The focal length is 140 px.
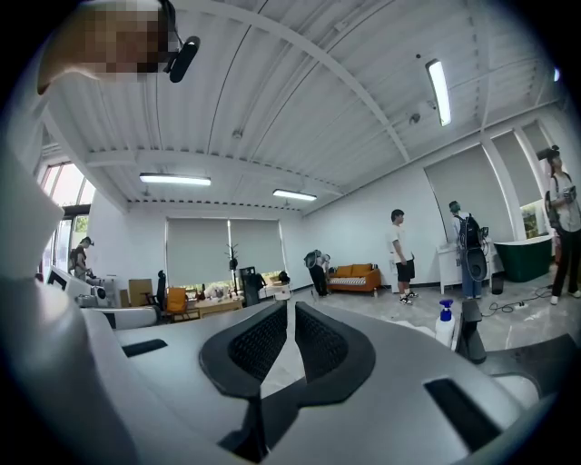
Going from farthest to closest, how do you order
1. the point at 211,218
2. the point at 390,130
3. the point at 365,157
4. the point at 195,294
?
the point at 211,218 > the point at 195,294 > the point at 365,157 > the point at 390,130

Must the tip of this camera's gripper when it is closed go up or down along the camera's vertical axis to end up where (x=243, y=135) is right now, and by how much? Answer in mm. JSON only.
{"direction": "up", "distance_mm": 1438}

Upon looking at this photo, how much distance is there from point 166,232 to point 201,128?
2897mm

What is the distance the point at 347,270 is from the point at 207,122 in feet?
13.761

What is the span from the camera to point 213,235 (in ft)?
11.584

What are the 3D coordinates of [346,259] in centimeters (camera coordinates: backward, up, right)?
(-381.5, -75.4, 157.9)

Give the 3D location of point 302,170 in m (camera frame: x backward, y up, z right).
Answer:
(-2.710, 1.324, 0.219)

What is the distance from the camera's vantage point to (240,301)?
2.396 m

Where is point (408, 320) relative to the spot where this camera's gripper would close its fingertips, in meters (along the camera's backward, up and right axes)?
(-1.227, -1.125, 1.591)

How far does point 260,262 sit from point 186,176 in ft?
10.035

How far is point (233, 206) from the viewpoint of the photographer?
386.3 centimetres

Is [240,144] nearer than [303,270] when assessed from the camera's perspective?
Yes

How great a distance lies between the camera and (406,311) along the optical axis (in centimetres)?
157.6

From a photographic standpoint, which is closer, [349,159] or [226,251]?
[349,159]

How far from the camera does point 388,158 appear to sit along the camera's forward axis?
2.425 meters

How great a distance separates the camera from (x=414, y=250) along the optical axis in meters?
2.346

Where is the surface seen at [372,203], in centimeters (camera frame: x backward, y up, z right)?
(-314.9, 75.3, 203.9)

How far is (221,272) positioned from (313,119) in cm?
393.2

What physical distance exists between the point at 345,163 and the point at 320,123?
1230mm

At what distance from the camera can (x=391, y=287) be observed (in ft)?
8.058

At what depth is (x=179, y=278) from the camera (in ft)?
9.247

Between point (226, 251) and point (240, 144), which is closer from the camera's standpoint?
point (240, 144)

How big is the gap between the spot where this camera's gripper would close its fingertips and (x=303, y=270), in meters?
4.875

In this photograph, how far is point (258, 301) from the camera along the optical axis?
3458 mm

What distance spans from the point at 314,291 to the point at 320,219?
2.395 meters

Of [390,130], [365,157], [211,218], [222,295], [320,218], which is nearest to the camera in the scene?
[390,130]

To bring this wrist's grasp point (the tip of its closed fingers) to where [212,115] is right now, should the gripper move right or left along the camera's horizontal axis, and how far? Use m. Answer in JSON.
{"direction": "left", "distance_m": 0.951}
